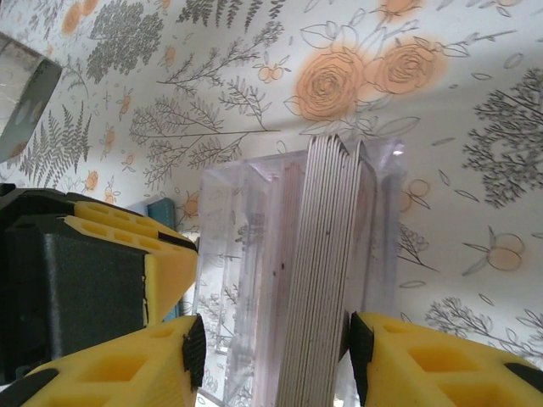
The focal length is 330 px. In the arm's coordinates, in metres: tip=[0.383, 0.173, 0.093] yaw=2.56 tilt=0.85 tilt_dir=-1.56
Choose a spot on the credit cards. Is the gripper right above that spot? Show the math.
Credit cards: at (327, 281)
Spot straight below the gripper: (294, 325)
Error right in the picture: about 0.010 m
Error up in the picture: about 0.014 m
Picture right, in the arm's axes = (cos(yaw), sin(yaw)) = (cos(2.56), sin(2.56)) = (-0.836, 0.549)
Picture up, in the arm's axes = (-sin(yaw), cos(yaw)) = (-0.549, -0.836)
Move = error right * picture right + error up * picture up = 0.010 * (-0.836, 0.549) + 0.014 * (-0.549, -0.836) = (-0.016, -0.006) m
New position = tip + move = (0.383, 0.173) + (-0.016, -0.006) = (0.367, 0.167) m
Distance to move = sqrt((-0.016)^2 + (-0.006)^2) = 0.017 m
Lined up (within 0.02 m)? 0.017 < 0.02, so yes
